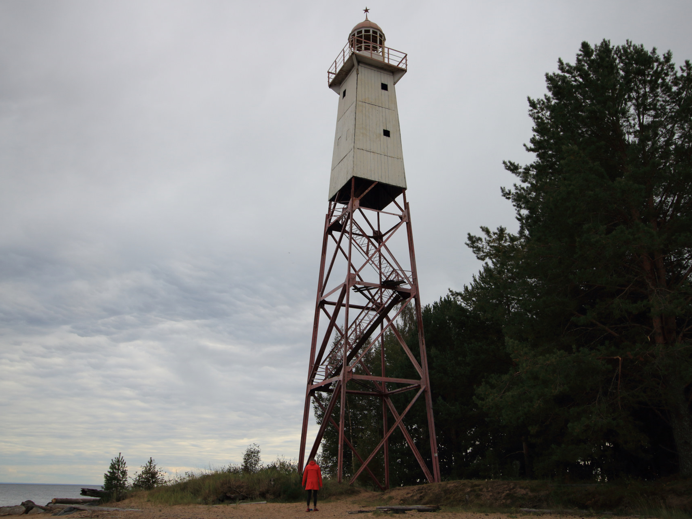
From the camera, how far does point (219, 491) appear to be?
16.1 meters

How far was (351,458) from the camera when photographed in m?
29.9

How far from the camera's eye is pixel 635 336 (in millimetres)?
13430

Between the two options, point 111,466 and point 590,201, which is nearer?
point 590,201

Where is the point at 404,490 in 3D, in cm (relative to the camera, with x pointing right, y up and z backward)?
(167, -653, -1526)

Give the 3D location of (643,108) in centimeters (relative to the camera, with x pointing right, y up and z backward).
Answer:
(816, 413, -1478)

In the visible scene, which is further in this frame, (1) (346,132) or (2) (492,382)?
(1) (346,132)

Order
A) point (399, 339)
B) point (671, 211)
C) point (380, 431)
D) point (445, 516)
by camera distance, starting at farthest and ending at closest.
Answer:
point (380, 431), point (399, 339), point (671, 211), point (445, 516)

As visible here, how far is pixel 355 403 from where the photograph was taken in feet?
109

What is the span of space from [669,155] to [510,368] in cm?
687

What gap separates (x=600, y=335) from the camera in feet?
47.3

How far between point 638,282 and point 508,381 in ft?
13.9

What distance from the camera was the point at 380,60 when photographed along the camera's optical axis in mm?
21297

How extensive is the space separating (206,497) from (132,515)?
3.84 m

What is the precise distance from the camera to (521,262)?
15282mm

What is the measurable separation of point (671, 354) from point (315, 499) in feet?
28.6

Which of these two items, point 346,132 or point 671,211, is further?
point 346,132

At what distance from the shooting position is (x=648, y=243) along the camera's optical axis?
476 inches

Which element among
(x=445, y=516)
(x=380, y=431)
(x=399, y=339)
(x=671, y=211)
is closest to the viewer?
(x=445, y=516)

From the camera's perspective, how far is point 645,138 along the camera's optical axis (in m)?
14.0

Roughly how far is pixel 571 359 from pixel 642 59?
28.2ft

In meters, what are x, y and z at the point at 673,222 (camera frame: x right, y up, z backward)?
(8.16, 0.91, -13.39)

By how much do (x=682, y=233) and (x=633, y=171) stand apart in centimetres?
184
